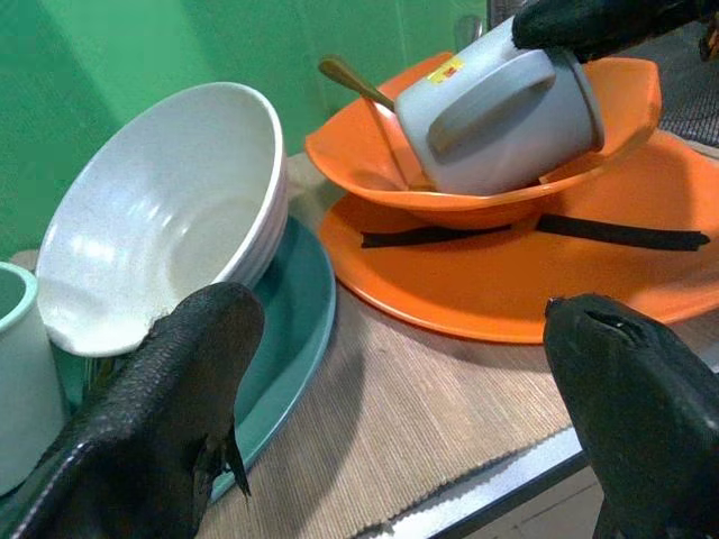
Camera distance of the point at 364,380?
202 mm

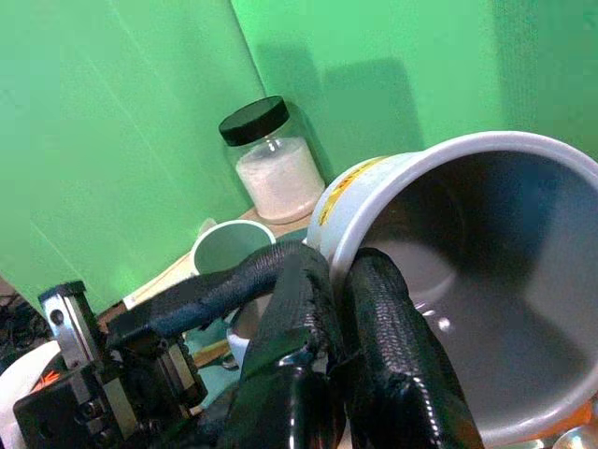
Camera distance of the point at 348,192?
110 mm

